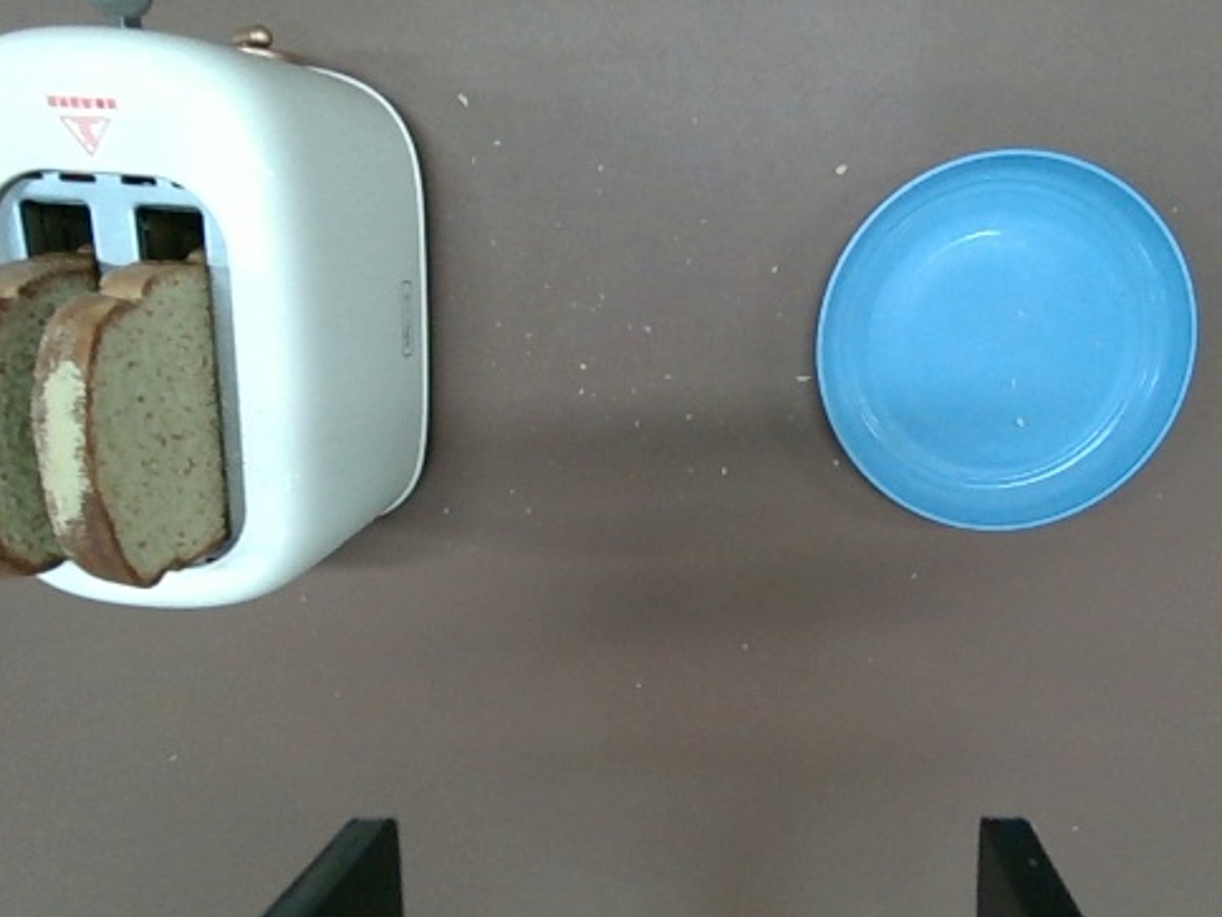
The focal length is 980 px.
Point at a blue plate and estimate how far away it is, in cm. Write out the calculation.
Location: (1008, 317)
Edge pixels: (869, 478), (1145, 201)
Span in pixels = √((1145 - 869)² + (478 - 201)²) = 391 px
Physical span ≈ 19.8 cm
Depth = focal length · physical span / span in pixels = 980 · 19.8 / 391 = 49.6 cm
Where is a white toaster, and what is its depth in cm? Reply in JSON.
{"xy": [137, 142], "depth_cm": 34.5}
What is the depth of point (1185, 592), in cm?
56.6
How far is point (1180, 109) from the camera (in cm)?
49.8
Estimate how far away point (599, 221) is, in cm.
51.0
